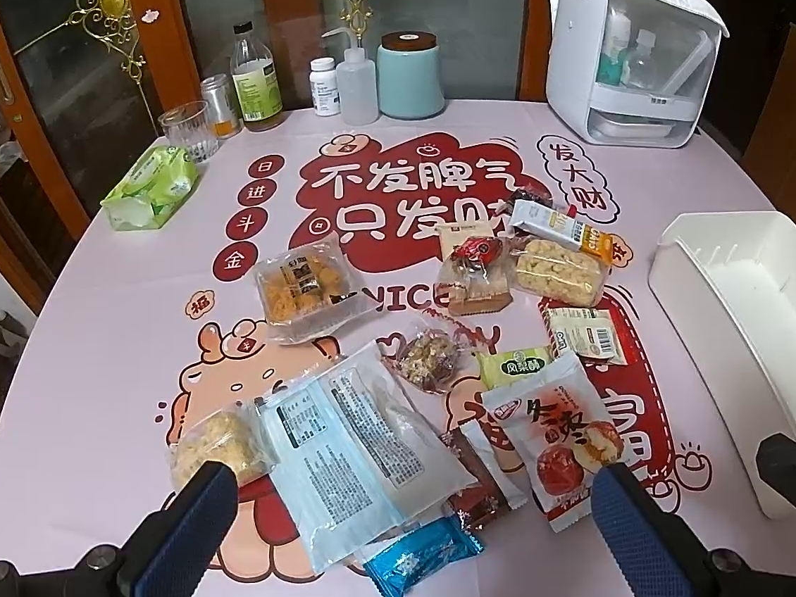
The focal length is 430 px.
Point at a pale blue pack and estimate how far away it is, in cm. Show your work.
Position in the image: (357, 445)
Endpoints: (278, 494), (424, 418)
Span in the image = sqrt((424 - 278)^2 + (494 - 418)^2) = 165 px
Actual span ≈ 12.2 cm
Depth = focal length * actual span / span in the image = 430 * 12.2 / 165 = 31.8 cm
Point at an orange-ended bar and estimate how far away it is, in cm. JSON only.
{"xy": [568, 227], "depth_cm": 43.2}
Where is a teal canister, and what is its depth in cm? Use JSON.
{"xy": [410, 76], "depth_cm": 56.2}
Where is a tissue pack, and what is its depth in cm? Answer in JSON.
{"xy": [149, 189], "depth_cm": 49.3}
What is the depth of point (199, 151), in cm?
58.9
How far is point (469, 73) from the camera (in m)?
0.675
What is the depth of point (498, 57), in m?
0.646
